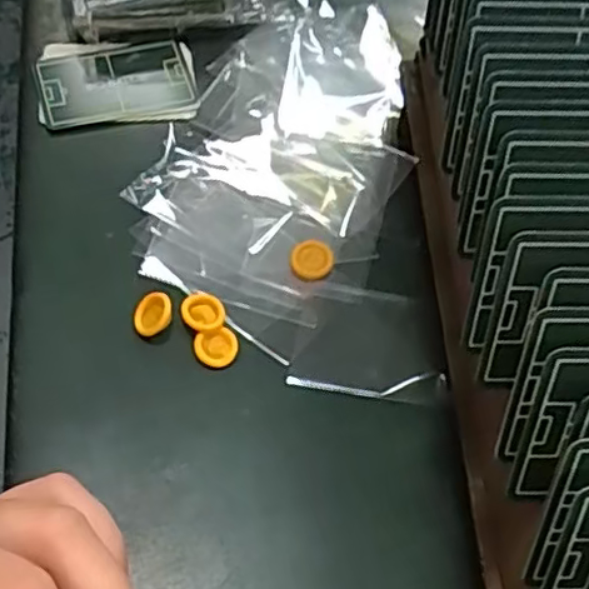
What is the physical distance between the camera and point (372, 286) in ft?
1.201

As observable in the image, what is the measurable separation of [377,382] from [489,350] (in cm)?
8.5

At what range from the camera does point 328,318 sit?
13.96 inches

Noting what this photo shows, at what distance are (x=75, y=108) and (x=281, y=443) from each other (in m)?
0.228

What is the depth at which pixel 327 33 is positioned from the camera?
1.528ft

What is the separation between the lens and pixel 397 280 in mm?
369

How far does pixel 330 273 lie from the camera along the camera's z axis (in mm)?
366

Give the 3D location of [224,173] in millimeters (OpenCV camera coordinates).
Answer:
(-38, -58, 394)

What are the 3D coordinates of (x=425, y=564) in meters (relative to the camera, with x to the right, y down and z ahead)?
(0.053, 0.110, 0.285)

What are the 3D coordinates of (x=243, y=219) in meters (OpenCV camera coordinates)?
(-0.027, -0.034, 0.380)

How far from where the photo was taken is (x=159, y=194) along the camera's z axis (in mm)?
381

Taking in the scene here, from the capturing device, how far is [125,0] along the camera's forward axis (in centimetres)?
43.9

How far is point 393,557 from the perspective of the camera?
286 mm

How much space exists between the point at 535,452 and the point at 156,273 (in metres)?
0.198

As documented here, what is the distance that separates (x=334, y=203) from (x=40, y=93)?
0.174 m

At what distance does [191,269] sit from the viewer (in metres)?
0.362

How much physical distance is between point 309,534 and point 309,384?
71 mm
